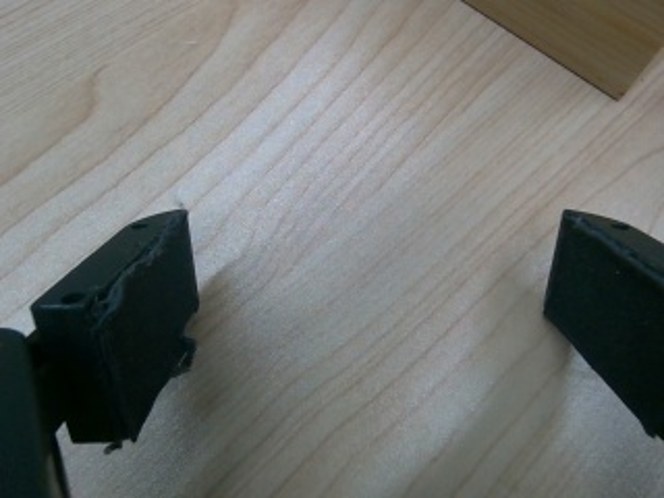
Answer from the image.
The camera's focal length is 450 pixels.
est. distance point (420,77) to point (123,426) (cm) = 11
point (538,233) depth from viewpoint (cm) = 11
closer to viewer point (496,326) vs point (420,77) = point (496,326)
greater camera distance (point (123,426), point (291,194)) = point (291,194)
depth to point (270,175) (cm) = 11
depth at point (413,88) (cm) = 13
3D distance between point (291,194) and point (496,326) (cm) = 6
